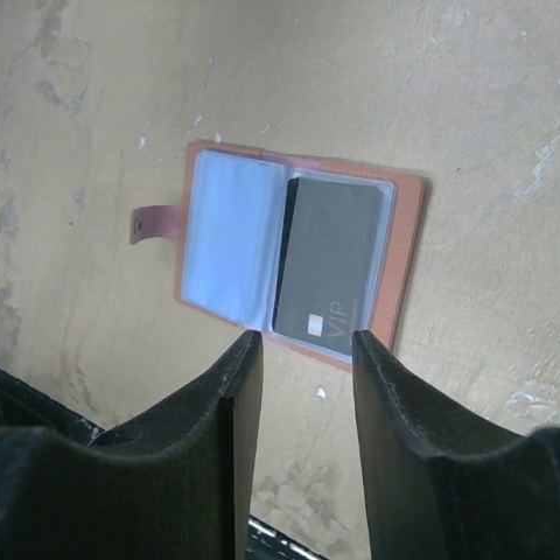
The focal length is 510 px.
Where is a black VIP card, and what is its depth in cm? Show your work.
Location: (331, 209)
Opposite edges: (317, 344), (337, 183)
Size in the image = √((337 − 317)² + (344 − 183)²) = 162 px
Actual size ≈ 8.5 cm
Distance = focal length × actual size ÷ size in the image = 510 × 8.5 ÷ 162 = 26.8 cm
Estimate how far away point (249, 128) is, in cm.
29.6
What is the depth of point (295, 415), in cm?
29.6
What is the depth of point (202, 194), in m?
0.310
